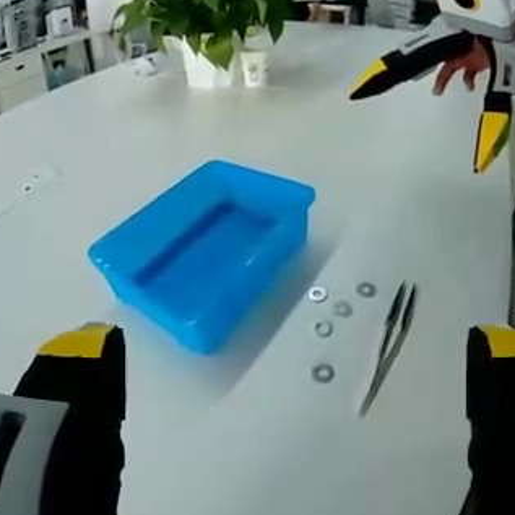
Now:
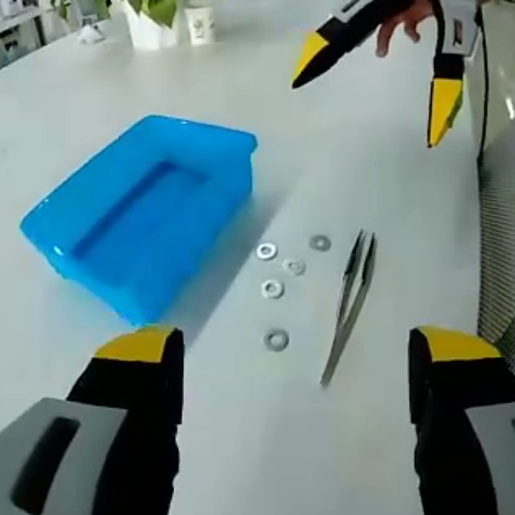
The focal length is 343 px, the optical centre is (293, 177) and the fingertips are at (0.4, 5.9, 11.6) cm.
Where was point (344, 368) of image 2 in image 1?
[381, 399]
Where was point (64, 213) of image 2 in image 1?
[130, 243]
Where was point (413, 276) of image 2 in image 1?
[448, 323]
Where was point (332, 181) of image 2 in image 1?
[380, 232]
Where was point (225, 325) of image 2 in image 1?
[277, 358]
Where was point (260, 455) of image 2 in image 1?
[301, 471]
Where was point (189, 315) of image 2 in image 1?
[243, 348]
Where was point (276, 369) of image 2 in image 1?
[322, 398]
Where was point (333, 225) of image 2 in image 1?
[379, 273]
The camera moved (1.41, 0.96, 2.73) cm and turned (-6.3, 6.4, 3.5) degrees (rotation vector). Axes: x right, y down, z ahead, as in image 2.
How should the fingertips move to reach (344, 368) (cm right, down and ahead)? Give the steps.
Same point in image 1: (381, 399)
Lens distortion: too large to triangulate
Estimated depth ≈ 17.6 cm
Right of the camera ≈ 3.0 cm
Down from the camera ≈ 11.1 cm
From the fingertips = (right, down, depth) - fingertips = (3.0, 11.1, 17.6) - (0.4, 5.9, 11.6) = (2.6, 5.2, 6.0) cm
Would the fingertips close on that exact spot? no
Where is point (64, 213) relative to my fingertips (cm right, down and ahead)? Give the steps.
Same point in image 1: (130, 243)
Lens distortion: too large to triangulate
Estimated depth ≈ 22.5 cm
Right of the camera ≈ -18.0 cm
Down from the camera ≈ 2.9 cm
From the fingertips = (right, down, depth) - fingertips = (-18.0, 2.9, 22.5) - (0.4, 5.9, 11.6) = (-18.4, -3.0, 10.9) cm
Would the fingertips close on that exact spot? no
